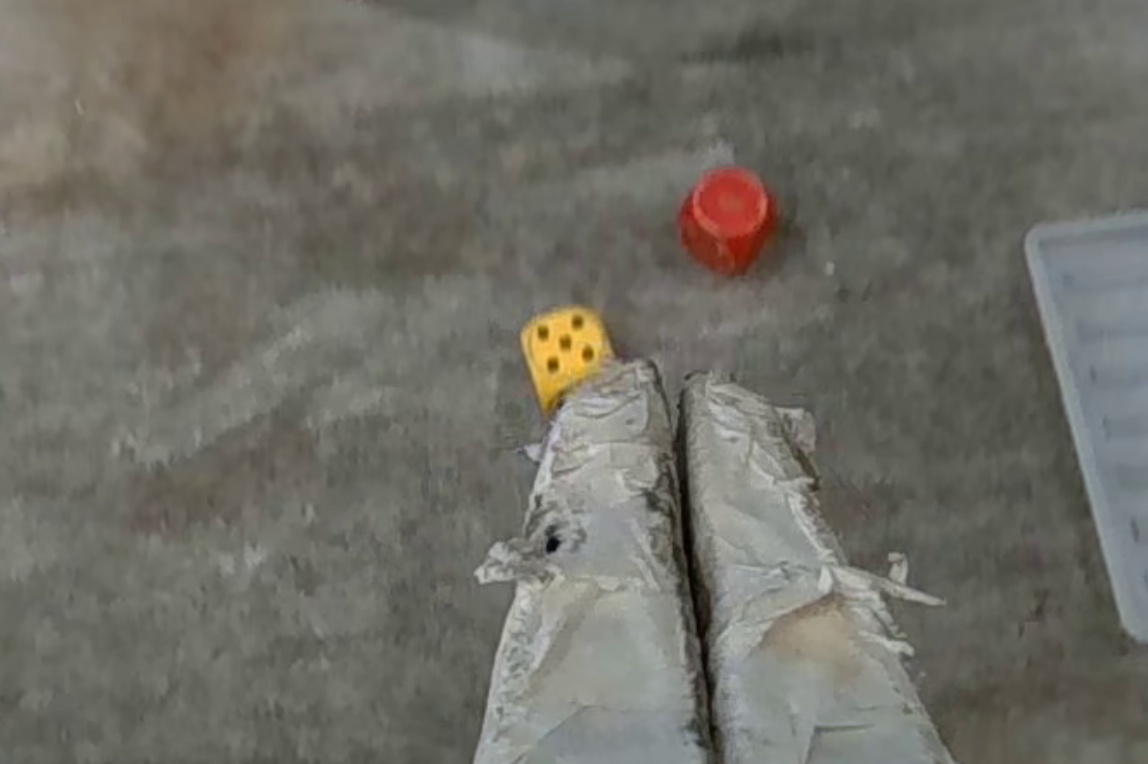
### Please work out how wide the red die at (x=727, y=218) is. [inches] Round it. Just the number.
2

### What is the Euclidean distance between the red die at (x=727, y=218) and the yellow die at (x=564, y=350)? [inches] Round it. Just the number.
5

